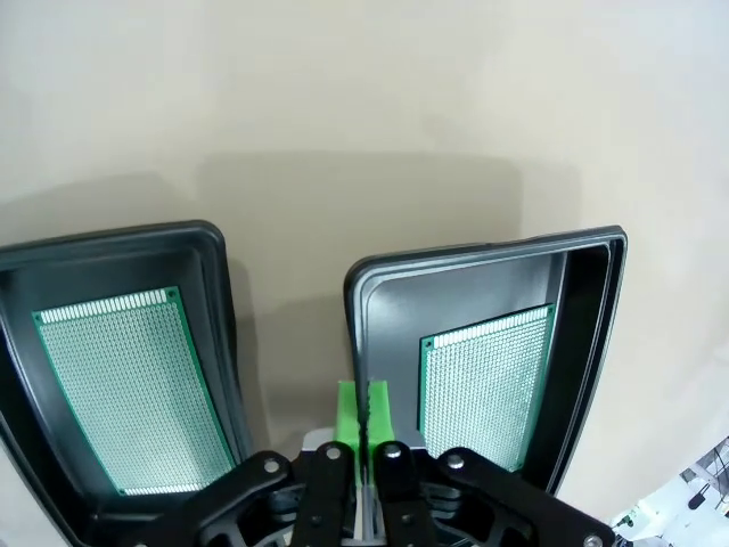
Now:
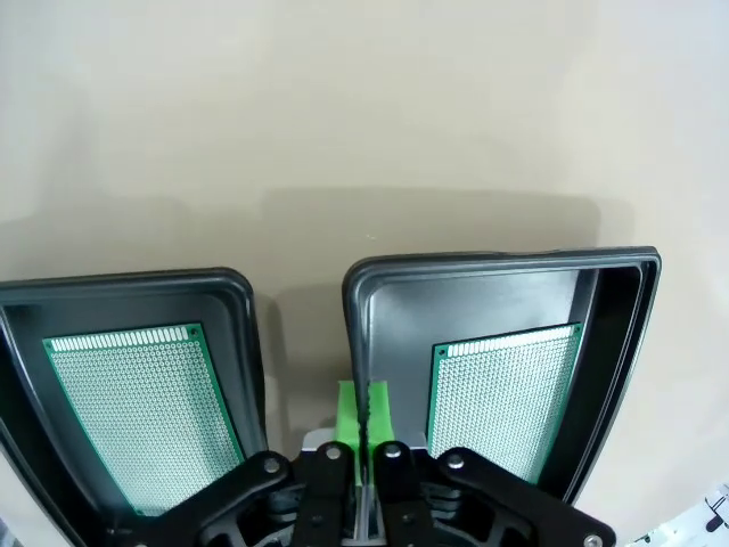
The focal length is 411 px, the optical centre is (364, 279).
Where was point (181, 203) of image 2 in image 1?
[161, 177]
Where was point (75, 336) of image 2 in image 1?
[63, 307]
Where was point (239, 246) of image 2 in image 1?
[212, 214]
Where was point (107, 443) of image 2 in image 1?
[92, 420]
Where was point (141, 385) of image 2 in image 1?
[124, 354]
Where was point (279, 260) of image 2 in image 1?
[247, 225]
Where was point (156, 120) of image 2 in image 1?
[140, 106]
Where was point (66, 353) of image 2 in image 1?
[54, 325]
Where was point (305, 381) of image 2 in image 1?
[276, 342]
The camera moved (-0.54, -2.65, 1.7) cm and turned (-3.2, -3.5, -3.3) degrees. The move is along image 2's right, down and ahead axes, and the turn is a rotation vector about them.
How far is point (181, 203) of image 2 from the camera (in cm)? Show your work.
Same point in image 1: (161, 177)
Lens distortion: too large to triangulate
Depth by eye ≈ 13.2 cm
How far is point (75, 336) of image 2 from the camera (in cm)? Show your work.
Same point in image 1: (63, 307)
Lens distortion: too large to triangulate
Depth by eye ≈ 14.1 cm
